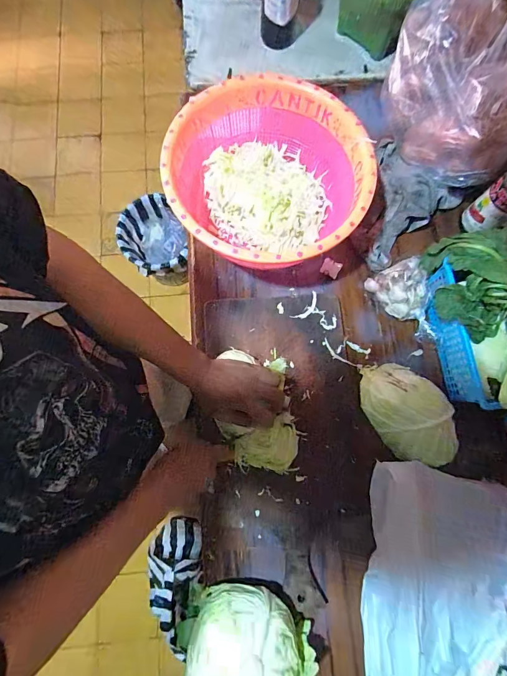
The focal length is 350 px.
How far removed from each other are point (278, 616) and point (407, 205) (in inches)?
26.89

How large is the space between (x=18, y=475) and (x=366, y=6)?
906 millimetres

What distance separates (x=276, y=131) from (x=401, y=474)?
2.024 ft

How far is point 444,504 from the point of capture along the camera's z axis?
513mm

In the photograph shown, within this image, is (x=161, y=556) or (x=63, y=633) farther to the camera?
(x=161, y=556)

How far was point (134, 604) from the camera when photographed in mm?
1134

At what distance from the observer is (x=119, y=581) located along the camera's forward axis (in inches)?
45.40

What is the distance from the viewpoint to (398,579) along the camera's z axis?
48.7 cm

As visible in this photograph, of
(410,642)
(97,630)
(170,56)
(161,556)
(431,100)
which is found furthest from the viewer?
(170,56)

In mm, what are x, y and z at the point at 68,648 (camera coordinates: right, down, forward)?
(-601, 1012, 1128)

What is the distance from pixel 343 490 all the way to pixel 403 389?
0.187 meters

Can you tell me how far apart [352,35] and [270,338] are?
673mm

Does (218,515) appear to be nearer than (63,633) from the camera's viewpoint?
No

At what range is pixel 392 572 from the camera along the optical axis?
1.625ft

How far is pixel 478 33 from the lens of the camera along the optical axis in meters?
0.528

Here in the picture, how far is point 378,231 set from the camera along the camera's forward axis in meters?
0.648

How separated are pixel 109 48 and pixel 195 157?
1.565 meters

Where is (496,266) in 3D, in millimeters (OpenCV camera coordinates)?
(368, -109, 524)

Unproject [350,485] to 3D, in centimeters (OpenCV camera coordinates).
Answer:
(15.5, 23.7, 55.7)

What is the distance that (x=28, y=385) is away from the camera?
0.839 feet

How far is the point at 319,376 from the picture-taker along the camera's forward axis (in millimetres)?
597

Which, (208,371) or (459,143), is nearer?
(208,371)

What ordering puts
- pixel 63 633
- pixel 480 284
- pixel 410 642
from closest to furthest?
pixel 63 633 < pixel 410 642 < pixel 480 284
